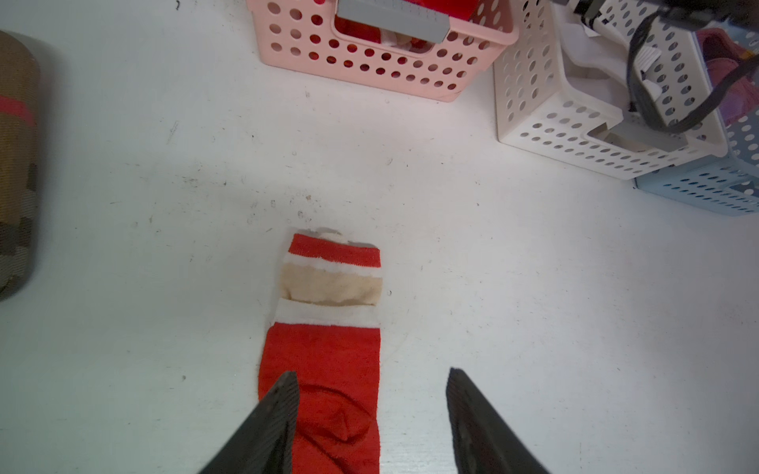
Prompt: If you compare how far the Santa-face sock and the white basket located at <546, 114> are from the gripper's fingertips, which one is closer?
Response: the Santa-face sock

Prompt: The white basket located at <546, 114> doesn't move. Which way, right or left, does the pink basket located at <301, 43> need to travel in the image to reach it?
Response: right

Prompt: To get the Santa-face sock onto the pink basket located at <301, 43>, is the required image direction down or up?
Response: up

